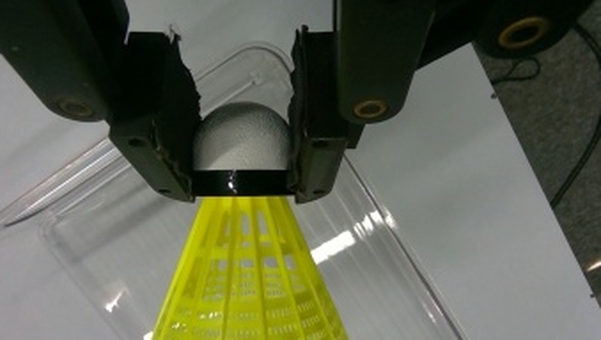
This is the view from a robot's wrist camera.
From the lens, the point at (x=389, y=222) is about 199 mm away.
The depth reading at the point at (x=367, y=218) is 199 mm.
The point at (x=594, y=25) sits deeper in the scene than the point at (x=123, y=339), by 554 mm.
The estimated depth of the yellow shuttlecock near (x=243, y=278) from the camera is 91 mm.
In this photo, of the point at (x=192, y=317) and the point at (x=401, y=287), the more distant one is the point at (x=401, y=287).
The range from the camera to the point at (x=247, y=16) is 184 mm.
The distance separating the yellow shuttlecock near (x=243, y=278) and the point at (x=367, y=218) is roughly 119 mm.
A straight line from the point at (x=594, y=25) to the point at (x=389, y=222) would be 818 mm long.
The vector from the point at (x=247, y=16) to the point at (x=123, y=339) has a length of 184 mm.
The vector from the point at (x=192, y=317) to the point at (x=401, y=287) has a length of 144 mm.
